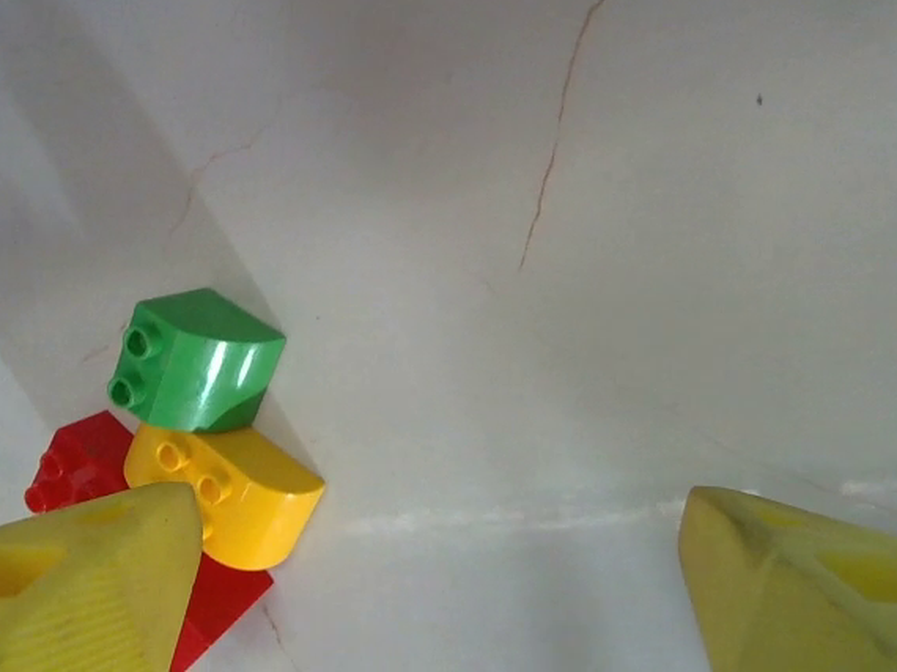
object width the green lego at (195,364) (m) ... 0.04
the green lego at (195,364) compared to the red lego at (84,458), nearer ... green lego
measured distance the yellow brick at (255,494) to the red lego at (84,458) (m) ... 0.07
